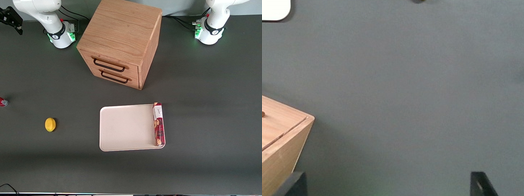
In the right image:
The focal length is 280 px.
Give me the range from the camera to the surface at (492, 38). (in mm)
about 656 mm
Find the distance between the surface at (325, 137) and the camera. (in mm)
about 684 mm
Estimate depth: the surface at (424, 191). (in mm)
about 718 mm
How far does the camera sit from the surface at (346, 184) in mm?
about 707 mm
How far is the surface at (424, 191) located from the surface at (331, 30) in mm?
about 461 mm
